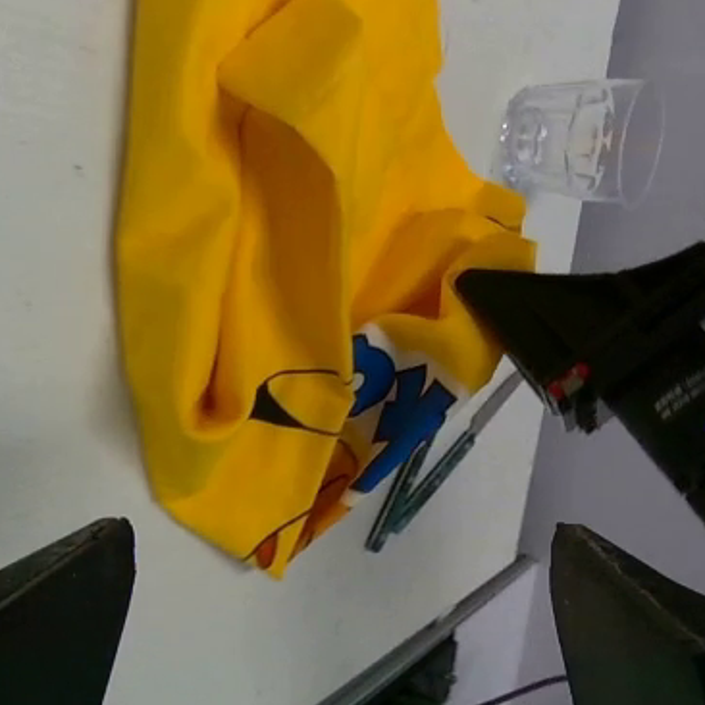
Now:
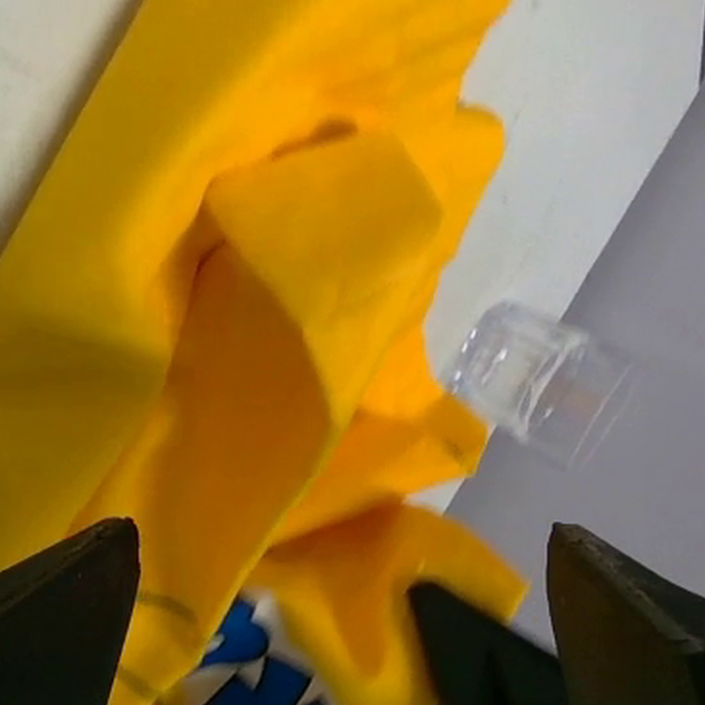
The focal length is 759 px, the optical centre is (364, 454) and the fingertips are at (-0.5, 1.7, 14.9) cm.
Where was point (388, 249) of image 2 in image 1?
[332, 56]
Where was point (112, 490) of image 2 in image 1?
[236, 293]
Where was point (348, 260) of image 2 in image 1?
[310, 74]
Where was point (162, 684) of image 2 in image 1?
[337, 426]
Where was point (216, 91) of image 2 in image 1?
[193, 11]
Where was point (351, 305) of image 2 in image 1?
[320, 100]
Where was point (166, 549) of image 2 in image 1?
[303, 336]
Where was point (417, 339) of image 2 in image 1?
[445, 144]
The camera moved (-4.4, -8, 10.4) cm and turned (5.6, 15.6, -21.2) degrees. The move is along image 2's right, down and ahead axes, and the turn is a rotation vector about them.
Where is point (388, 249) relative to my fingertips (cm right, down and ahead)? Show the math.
Same point in image 1: (332, 56)
Lens distortion: small
Without the rotation = (332, 56) rotated by (-5.6, -15.6, 21.2) degrees = (262, 115)
Disparity in y = 115 - 249 = -134 px
Pixels from centre = 115 - 454 = -339 px
Depth = (focal length × move down - pixels from centre × move ahead) / disparity = (759 × (-8) - (-339) × 10.4) / (-134) = (-6072 - (-3525.6)) / (-134) = -2546.4 / (-134) = 19.0 cm
Right of the camera = (x - centre x) × depth / focal length = (388 - 364) × 19.0 / 759 = 0.6 cm
Down from the camera = (y - centre y) × depth / focal length = (249 - 454) × 19.0 / 759 = -5.1 cm
Offset = (right, down, depth) - fingertips = (0.6, -5.1, 19.0) - (-0.5, 1.7, 14.9) = (1.1, -6.8, 4.1) cm
Is that point where the fingertips would close? no
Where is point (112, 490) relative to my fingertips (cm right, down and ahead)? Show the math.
Same point in image 1: (236, 293)
Lens distortion: small
Without the rotation = (236, 293) rotated by (-5.6, -15.6, 21.2) degrees = (77, 282)
Disparity in y = 282 - 490 = -208 px
Pixels from centre = 282 - 454 = -172 px
Depth = (focal length × move down - pixels from centre × move ahead) / disparity = (759 × (-8) - (-172) × 10.4) / (-208) = (-6072 - (-1788.8)) / (-208) = -4283.2 / (-208) = 20.6 cm
Right of the camera = (x - centre x) × depth / focal length = (112 - 364) × 20.6 / 759 = -6.8 cm
Down from the camera = (y - centre y) × depth / focal length = (490 - 454) × 20.6 / 759 = 1.0 cm
Offset = (right, down, depth) - fingertips = (-6.8, 1.0, 20.6) - (-0.5, 1.7, 14.9) = (-6.3, -0.7, 5.7) cm
Is that point where the fingertips would close? no
